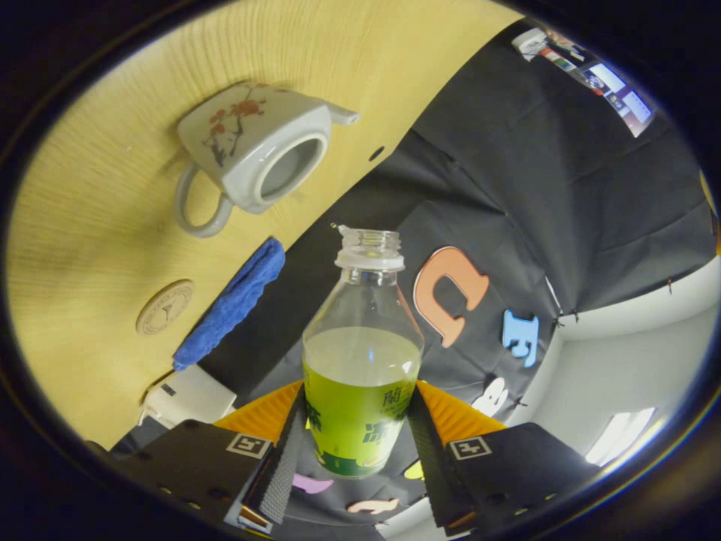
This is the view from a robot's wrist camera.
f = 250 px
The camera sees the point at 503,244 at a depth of 86.8 centimetres.
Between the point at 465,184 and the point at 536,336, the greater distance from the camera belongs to the point at 536,336.
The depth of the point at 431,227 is 74.8 centimetres.
